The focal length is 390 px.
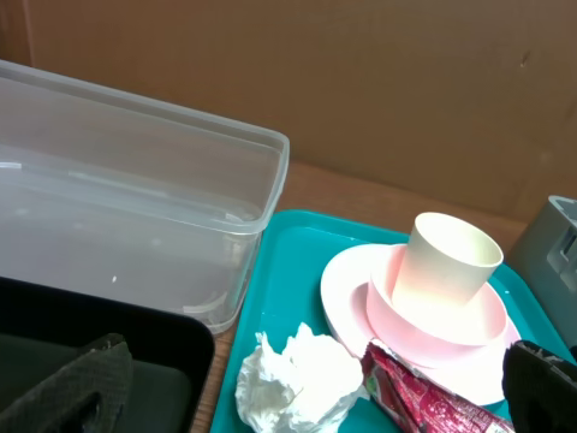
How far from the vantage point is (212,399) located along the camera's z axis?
252 mm

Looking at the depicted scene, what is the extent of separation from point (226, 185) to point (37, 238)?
19.8cm

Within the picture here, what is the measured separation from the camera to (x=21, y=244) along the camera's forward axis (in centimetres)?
28.0

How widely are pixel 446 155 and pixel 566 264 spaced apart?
251mm

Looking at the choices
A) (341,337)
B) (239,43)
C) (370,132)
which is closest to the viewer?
(341,337)

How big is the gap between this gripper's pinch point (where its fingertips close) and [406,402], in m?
0.177

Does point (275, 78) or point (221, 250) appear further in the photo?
point (275, 78)

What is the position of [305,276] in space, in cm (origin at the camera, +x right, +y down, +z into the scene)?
(1.7, 5.7, 37.7)

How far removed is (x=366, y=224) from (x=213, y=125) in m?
0.203

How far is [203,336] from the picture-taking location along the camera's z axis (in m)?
0.247

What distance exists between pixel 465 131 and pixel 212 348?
485 millimetres

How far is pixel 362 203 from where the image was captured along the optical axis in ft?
1.789

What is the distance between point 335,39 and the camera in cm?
52.2

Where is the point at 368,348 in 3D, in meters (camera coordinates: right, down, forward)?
(0.053, 0.086, 0.252)

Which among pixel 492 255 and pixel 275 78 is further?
pixel 275 78

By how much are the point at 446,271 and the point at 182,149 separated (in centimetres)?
28.6

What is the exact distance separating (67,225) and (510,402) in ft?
0.849

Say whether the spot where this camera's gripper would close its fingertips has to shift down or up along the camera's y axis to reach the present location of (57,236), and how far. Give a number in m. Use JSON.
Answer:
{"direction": "up", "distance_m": 0.021}

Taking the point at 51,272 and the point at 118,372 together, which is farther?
the point at 51,272

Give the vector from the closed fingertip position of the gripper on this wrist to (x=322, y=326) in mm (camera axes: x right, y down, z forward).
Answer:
(22, 58, 231)

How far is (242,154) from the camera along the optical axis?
16.10 inches

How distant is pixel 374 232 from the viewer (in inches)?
17.89

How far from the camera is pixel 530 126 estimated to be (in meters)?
0.539

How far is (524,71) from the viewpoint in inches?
19.82

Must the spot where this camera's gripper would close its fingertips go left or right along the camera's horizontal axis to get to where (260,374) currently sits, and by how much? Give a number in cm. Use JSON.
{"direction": "left", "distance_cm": 2.2}

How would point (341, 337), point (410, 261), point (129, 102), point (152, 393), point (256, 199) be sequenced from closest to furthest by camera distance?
point (152, 393) < point (341, 337) < point (410, 261) < point (129, 102) < point (256, 199)

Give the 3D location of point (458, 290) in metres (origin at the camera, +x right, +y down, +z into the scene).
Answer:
(0.135, 0.059, 0.299)
